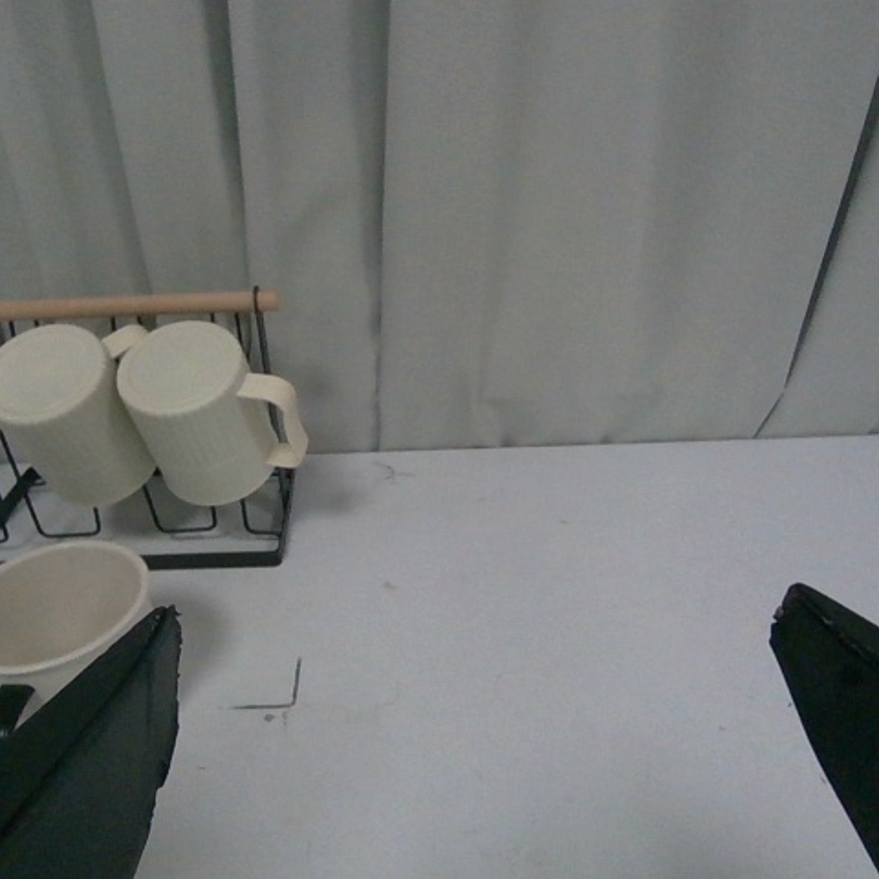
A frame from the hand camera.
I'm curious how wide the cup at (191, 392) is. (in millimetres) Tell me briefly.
About 79 mm.
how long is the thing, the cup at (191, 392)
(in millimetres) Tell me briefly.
It comes to about 119 mm.
